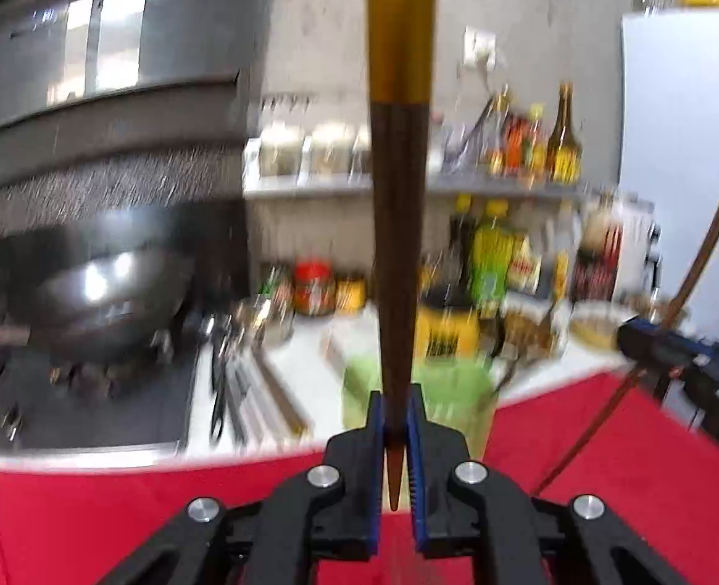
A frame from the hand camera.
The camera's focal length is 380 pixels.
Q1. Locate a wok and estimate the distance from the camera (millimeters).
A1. x=108, y=290, 606mm

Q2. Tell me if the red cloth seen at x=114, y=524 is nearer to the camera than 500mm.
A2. Yep

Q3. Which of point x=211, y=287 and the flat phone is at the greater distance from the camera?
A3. No flat phone visible

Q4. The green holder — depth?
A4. 380mm

